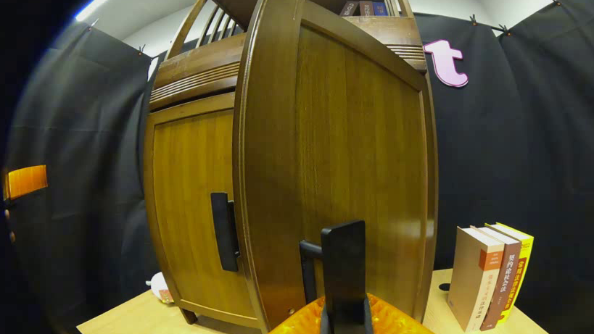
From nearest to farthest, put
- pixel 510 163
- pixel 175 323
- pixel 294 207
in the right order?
pixel 294 207 → pixel 175 323 → pixel 510 163

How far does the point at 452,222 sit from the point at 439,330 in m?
0.55

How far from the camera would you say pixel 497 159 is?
714mm

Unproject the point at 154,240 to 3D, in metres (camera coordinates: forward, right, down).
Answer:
(0.454, -0.351, 0.182)

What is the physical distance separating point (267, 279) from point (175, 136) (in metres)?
0.42

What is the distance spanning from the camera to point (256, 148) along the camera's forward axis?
146 mm

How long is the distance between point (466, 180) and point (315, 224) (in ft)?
2.95

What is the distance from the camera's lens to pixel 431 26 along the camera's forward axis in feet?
2.79

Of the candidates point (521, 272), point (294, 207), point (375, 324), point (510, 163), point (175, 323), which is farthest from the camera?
point (510, 163)

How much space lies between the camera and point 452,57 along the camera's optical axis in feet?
2.63

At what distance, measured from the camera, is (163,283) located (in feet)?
1.89

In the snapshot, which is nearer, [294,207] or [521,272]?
[294,207]

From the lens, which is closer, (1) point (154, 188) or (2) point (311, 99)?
(2) point (311, 99)

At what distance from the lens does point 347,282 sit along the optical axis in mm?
112

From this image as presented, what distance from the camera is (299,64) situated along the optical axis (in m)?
0.17

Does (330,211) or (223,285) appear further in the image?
(223,285)

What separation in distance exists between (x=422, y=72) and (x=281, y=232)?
0.36 meters

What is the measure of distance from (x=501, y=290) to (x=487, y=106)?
2.881ft

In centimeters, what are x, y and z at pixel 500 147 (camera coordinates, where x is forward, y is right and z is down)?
(71.2, 86.2, -12.6)

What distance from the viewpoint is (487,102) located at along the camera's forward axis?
0.74 meters

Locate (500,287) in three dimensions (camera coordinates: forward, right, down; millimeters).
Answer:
(291, 431, 295)

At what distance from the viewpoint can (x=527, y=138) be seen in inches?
25.88

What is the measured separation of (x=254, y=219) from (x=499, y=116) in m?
1.12
